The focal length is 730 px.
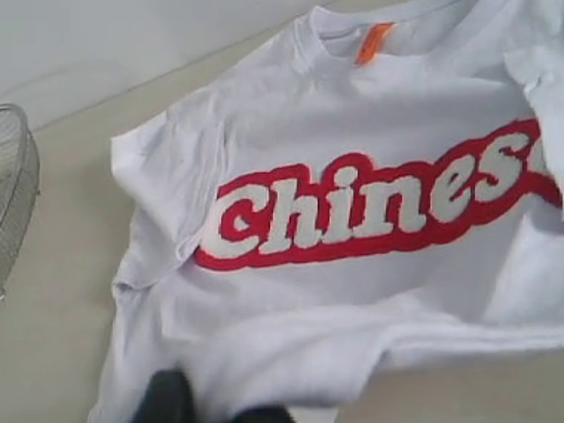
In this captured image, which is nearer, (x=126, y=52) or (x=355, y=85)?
(x=355, y=85)

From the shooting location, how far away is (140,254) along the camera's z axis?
578 millimetres

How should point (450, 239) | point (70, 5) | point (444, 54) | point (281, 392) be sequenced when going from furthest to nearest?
point (70, 5)
point (444, 54)
point (450, 239)
point (281, 392)

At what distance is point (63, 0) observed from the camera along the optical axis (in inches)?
27.25

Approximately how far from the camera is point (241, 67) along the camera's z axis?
0.658 m

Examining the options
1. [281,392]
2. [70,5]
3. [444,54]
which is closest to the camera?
[281,392]

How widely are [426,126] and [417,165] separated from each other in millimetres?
31

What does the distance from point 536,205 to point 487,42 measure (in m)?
0.161

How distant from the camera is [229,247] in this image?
53.0cm

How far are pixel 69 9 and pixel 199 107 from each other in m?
0.171

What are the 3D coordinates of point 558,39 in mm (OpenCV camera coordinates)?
(173, -108, 486)

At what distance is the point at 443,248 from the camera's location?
431 mm

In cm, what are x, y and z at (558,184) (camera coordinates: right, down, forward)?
(14.0, -1.3, 39.0)

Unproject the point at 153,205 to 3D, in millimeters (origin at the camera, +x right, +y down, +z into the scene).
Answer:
(-105, -5, 594)

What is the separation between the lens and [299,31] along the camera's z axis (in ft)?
2.113

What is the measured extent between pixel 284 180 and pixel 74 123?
36.6 cm

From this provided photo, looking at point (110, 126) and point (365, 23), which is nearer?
point (365, 23)

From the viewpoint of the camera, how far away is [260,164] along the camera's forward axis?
1.865 feet

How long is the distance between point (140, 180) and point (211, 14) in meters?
0.178

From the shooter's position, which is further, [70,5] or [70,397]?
[70,5]

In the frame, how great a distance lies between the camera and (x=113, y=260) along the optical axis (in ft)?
2.038

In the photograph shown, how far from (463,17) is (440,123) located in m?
0.112

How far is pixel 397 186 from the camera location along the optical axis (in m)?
0.477
